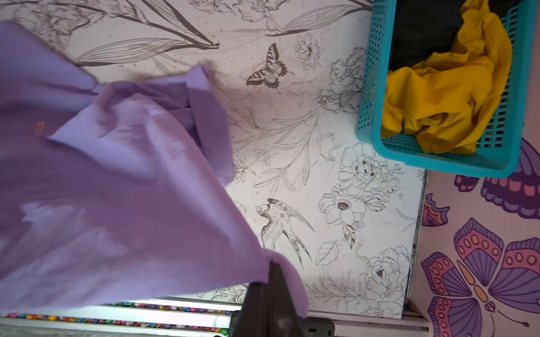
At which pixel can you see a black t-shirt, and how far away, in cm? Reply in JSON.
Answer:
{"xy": [424, 21], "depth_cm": 31.4}

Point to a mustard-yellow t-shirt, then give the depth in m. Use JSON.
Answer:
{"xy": [442, 89], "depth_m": 0.306}

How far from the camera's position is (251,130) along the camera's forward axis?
368 millimetres

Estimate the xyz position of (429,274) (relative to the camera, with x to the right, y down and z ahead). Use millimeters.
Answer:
(349, 216, 450)

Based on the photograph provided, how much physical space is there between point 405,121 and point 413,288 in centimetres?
36.3

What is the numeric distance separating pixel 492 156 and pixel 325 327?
415mm

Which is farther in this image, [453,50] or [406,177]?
[406,177]

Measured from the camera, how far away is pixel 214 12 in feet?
1.149

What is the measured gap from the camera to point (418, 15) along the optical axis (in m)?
0.314

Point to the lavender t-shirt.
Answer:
[110,188]

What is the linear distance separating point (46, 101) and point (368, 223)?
23.55 inches

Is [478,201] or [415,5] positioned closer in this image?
[415,5]

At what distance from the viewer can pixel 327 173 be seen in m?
0.395

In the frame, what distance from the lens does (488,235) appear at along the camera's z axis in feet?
1.176

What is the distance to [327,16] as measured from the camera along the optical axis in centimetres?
38.5

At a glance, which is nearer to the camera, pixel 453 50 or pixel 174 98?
pixel 174 98

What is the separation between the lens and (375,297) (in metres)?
0.420

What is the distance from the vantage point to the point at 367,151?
408 mm

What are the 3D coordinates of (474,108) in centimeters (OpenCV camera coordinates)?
(35.5, -9.8, 35.0)

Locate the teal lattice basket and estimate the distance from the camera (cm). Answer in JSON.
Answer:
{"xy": [448, 166], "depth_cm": 31.4}

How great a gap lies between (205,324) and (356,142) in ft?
1.402
